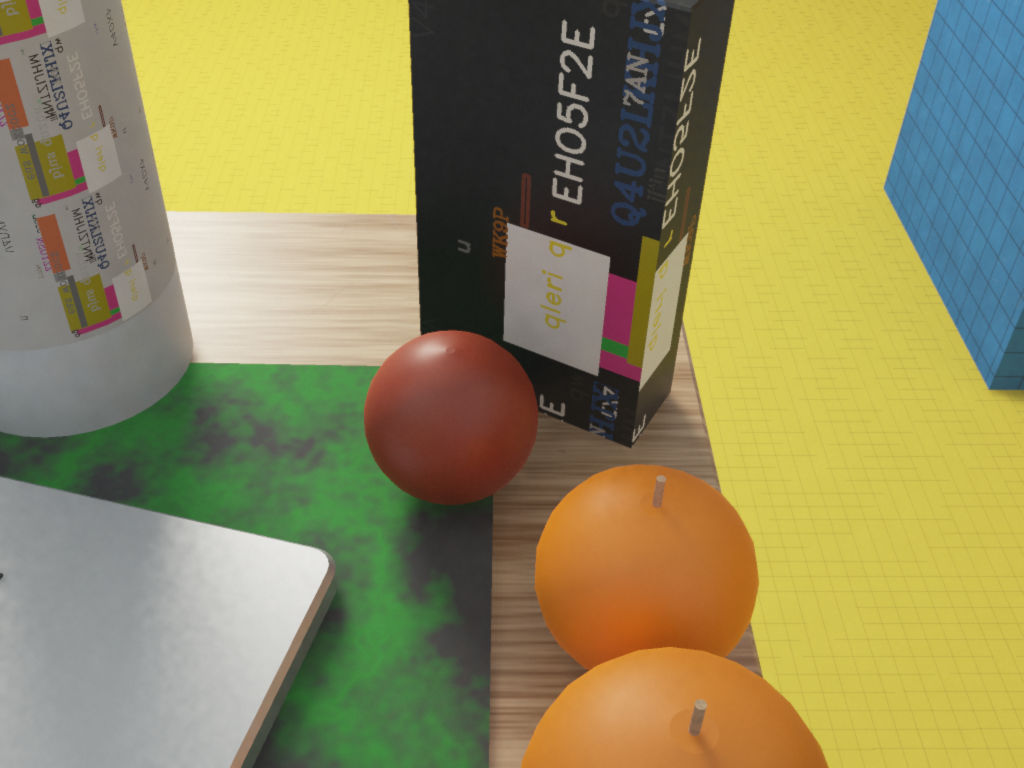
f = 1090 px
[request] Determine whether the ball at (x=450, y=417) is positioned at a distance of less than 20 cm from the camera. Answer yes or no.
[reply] No.
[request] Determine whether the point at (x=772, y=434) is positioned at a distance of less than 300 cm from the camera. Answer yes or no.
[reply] Yes.
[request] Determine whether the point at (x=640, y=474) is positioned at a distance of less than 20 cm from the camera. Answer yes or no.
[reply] No.
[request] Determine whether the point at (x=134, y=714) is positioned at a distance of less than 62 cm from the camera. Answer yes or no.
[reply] Yes.
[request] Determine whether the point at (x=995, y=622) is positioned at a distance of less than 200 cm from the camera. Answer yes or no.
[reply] Yes.
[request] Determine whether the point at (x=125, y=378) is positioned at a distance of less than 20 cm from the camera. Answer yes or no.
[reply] No.
